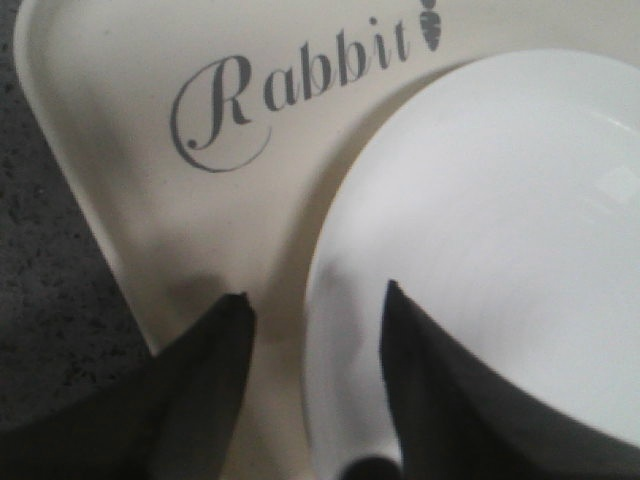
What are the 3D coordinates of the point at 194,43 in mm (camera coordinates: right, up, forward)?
(-37, 51, 144)

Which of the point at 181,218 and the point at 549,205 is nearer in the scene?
the point at 181,218

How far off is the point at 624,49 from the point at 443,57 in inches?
3.24

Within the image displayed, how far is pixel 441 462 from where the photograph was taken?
3.39 inches

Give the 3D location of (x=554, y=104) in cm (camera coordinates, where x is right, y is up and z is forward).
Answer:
(7.9, 3.8, 16.7)

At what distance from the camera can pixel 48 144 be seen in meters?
0.131

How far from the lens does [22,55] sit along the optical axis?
121mm

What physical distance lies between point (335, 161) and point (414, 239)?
3.4cm

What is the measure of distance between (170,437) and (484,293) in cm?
11.0

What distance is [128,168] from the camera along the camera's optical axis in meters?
0.134

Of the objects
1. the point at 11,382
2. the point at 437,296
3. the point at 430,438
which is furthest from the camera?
the point at 437,296

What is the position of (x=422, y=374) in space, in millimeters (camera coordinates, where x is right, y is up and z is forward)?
(20, -31, 97)

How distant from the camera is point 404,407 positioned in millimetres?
107

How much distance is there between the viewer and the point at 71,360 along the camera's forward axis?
125 mm

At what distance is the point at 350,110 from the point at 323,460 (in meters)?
0.099

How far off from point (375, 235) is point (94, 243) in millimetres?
77

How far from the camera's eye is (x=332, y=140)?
15.0 cm

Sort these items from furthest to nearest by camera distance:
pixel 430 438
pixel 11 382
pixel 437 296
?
pixel 437 296 > pixel 11 382 > pixel 430 438

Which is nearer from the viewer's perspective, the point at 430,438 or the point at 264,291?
the point at 430,438

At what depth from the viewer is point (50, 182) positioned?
0.130 meters

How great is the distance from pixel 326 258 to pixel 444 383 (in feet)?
0.172

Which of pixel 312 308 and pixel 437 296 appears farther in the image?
pixel 437 296

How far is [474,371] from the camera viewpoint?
87mm
